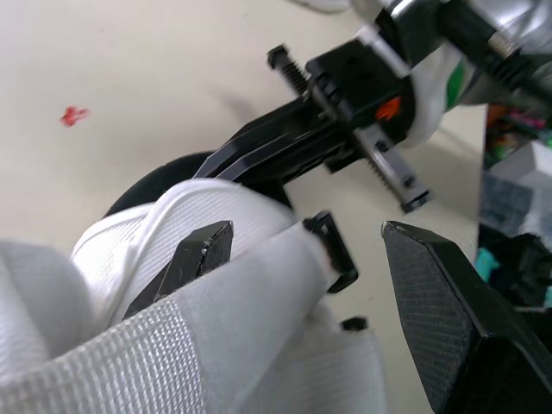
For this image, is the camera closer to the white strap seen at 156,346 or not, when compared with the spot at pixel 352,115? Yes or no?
Yes.
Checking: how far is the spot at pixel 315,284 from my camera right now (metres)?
~0.113 metres.
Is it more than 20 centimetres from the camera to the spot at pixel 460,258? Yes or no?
No.
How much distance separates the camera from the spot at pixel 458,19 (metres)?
~0.108 metres.
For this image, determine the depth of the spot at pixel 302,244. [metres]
~0.115 metres.
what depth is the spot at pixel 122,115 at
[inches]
~7.7 inches.
